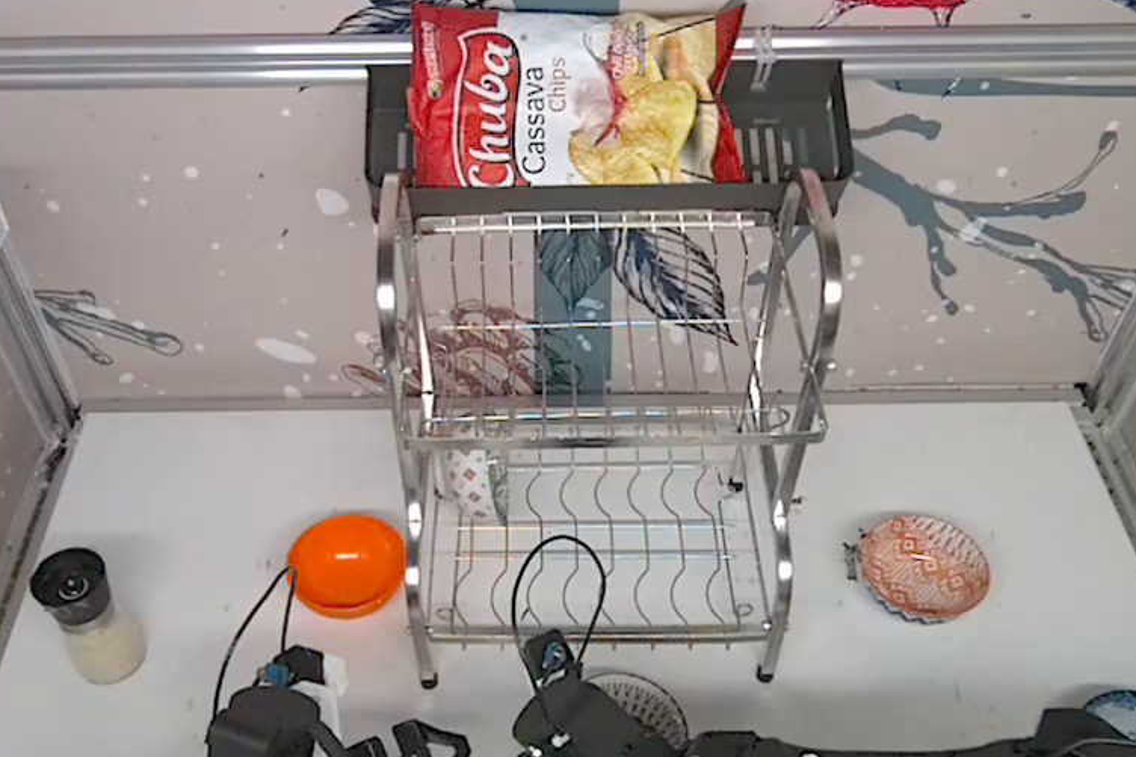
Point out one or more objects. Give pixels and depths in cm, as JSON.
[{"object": "orange plastic bowl", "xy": [346, 565], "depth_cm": 105.7}, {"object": "salt grinder with black cap", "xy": [74, 591], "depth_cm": 94.2}, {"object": "red cassava chips bag", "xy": [502, 95], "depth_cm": 90.5}]
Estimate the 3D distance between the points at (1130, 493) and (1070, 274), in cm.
25.3
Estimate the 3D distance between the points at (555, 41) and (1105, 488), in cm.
76.3
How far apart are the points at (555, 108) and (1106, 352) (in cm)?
73.0
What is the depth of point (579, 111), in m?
0.908
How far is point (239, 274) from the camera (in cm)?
118.5
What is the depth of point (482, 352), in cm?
126.0
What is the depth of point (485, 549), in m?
1.038
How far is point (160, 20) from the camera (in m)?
0.963
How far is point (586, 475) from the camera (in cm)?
111.5
